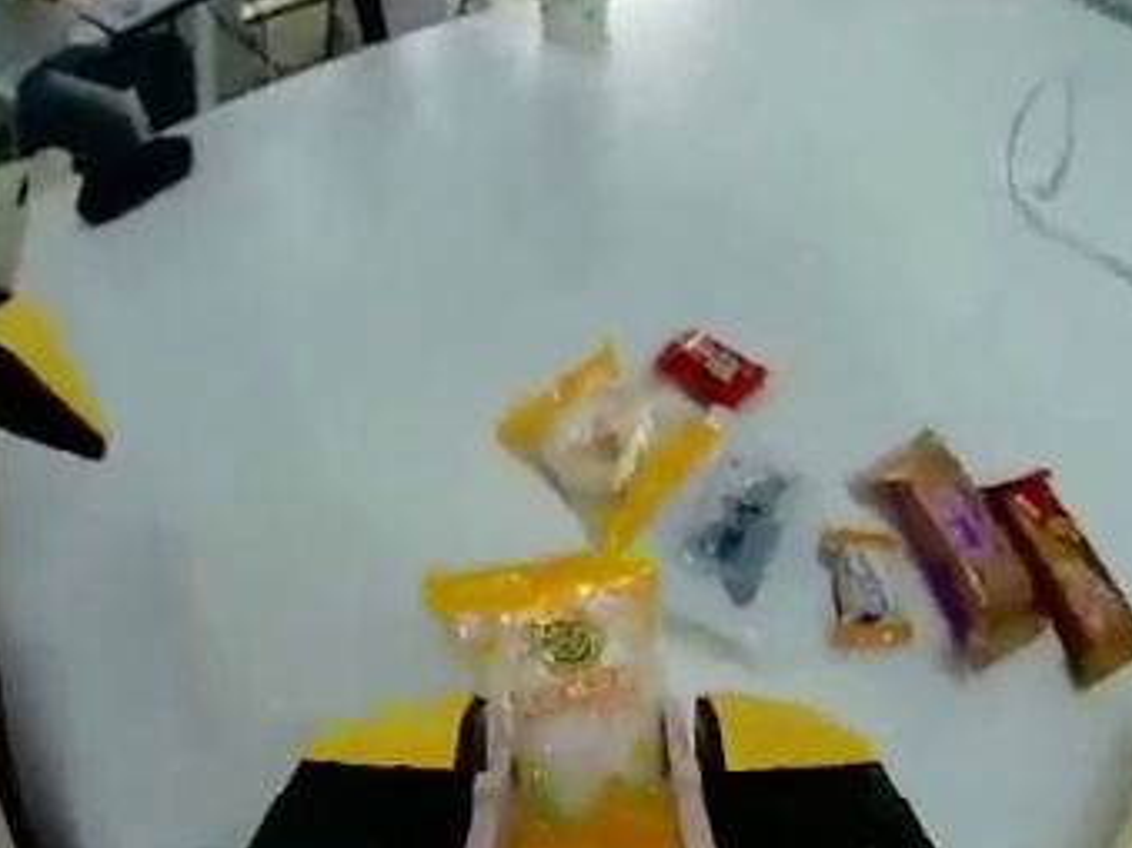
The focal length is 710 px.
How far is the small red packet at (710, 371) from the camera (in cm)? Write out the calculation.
Real size ~ 3.8 cm
Endpoints: (667, 346), (750, 395)
Apparent size = sqrt((750 - 667)**2 + (395 - 346)**2) = 96 px
Distance = focal length * real size / apparent size = 710 * 3.8 / 96 = 28.1 cm
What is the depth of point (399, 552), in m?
0.23
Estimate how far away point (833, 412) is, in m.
0.26
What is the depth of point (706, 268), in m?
0.33
